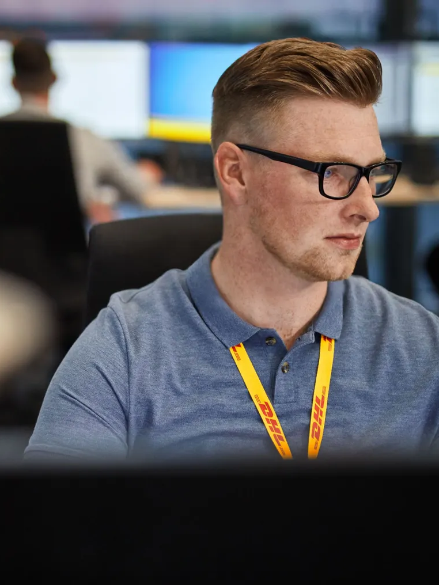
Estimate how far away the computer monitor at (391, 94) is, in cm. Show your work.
Edges: (391, 43), (397, 134)
Physical size: about 36.7 cm
Size in the image = sqrt((397 - 391)^2 + (134 - 43)^2) = 91 px
Focal length: about 1010 px
Distance from the camera = focal length * physical size / size in the image = 1010 * 36.7 / 91 = 407.3 cm
